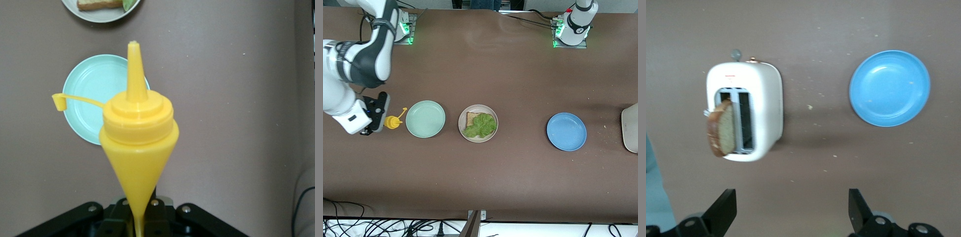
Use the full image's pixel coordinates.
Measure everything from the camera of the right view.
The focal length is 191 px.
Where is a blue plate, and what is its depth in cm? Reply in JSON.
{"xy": [889, 88], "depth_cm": 50.8}
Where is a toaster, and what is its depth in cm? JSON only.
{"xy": [752, 111], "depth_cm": 40.7}
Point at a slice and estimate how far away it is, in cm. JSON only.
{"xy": [721, 129], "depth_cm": 36.8}
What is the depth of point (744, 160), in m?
0.438
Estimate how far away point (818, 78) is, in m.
0.530
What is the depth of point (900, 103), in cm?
51.4
